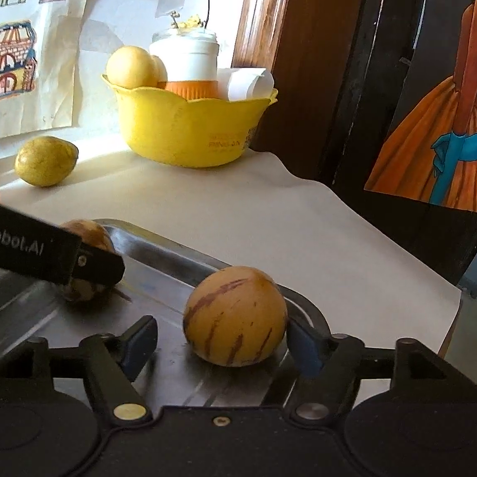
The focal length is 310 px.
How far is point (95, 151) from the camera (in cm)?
36.9
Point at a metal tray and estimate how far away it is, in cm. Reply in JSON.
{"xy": [11, 308], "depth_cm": 16.5}
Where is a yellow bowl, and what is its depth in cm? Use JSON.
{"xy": [166, 128], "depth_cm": 30.4}
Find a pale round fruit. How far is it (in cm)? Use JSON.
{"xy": [131, 68], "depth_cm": 27.2}
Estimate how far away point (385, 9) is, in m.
0.396
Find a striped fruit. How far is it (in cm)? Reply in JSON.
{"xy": [235, 316], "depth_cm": 13.3}
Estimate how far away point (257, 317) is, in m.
0.134
